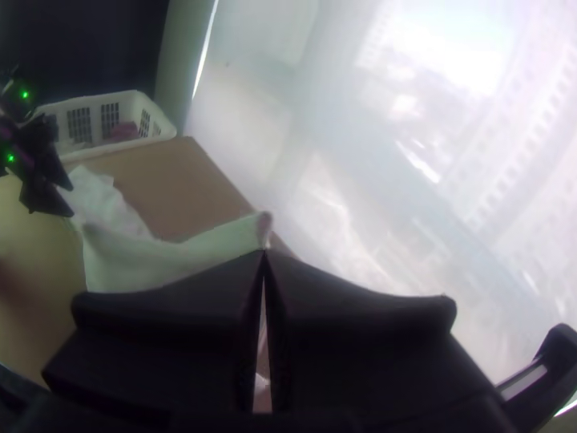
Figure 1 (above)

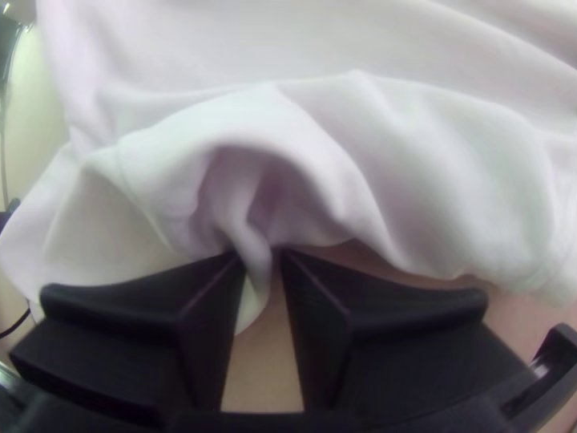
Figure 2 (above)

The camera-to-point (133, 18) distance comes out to 115 millimeters.
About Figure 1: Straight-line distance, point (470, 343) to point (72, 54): 2064 millimeters.
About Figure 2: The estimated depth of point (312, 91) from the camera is 95 millimeters.
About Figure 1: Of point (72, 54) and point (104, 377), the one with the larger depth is point (72, 54).
